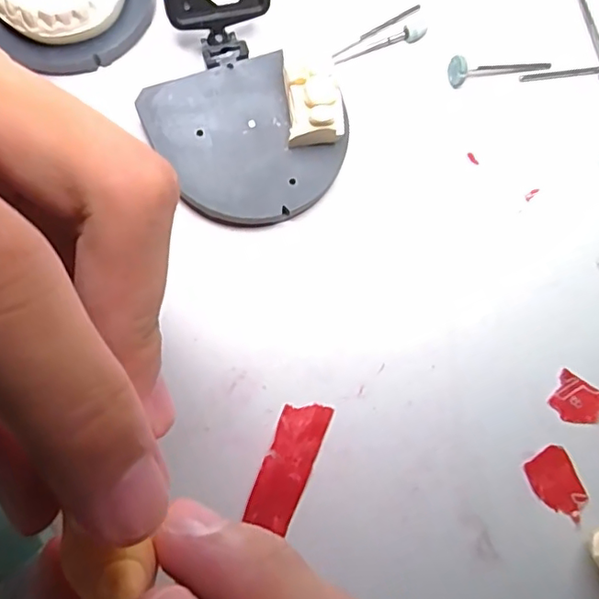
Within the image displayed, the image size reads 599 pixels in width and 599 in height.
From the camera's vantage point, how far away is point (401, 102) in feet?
0.68

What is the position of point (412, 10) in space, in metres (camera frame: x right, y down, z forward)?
(0.046, -0.116, 0.213)

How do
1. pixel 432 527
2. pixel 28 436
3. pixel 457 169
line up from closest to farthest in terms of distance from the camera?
pixel 28 436, pixel 432 527, pixel 457 169

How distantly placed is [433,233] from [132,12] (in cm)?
13.9

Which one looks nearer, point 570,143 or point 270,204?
point 270,204

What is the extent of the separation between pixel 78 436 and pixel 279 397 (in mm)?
112

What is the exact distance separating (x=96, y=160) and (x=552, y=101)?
0.19m

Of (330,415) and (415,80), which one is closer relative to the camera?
(330,415)

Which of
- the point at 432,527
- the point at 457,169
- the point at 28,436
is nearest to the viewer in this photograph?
the point at 28,436

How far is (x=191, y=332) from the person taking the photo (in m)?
0.19

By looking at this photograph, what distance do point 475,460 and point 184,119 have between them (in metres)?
0.15

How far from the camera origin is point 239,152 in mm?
188

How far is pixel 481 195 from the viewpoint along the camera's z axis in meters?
0.20

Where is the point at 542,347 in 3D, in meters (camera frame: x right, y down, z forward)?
(0.084, 0.016, 0.194)

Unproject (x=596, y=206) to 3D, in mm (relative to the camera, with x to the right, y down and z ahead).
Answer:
(110, -35, 204)

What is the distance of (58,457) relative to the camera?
0.08 metres

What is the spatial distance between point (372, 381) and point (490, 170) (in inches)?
3.57

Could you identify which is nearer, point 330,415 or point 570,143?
point 330,415

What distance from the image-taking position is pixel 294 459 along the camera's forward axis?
0.589 ft

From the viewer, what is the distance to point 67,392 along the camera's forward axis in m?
0.07

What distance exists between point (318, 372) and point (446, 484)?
54mm

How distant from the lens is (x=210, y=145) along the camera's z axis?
0.19 metres

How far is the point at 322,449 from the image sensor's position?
0.601 ft
